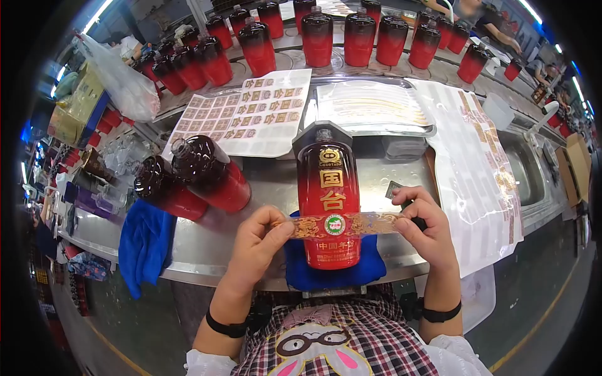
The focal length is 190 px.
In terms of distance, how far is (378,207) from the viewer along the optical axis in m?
0.35

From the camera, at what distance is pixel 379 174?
0.37 meters

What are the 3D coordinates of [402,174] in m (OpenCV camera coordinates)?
(0.191, -0.048, 0.369)

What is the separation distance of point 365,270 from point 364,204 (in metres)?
0.13

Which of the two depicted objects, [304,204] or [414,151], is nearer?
[304,204]

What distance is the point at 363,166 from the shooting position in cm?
37.9

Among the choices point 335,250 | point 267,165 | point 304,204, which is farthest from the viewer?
point 267,165

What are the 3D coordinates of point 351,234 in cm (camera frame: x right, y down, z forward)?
(4.9, 4.5, 22.9)

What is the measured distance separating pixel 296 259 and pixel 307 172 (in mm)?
128

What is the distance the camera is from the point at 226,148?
0.34 meters

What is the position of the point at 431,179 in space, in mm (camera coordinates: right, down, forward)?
(266, -41, 363)

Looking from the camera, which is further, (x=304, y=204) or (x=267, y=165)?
(x=267, y=165)

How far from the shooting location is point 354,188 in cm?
25.5

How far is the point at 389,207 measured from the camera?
13.74 inches

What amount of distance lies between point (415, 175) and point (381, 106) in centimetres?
16.6

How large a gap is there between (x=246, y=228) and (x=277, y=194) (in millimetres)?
156

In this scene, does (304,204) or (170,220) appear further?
(170,220)

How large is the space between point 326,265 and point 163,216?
390 mm

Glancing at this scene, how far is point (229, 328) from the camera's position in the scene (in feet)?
0.76

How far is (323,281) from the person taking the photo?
26.7cm

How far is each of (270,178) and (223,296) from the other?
0.24 m

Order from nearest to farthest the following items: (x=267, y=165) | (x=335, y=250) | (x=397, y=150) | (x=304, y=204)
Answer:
(x=335, y=250) → (x=304, y=204) → (x=397, y=150) → (x=267, y=165)

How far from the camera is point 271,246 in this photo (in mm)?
219
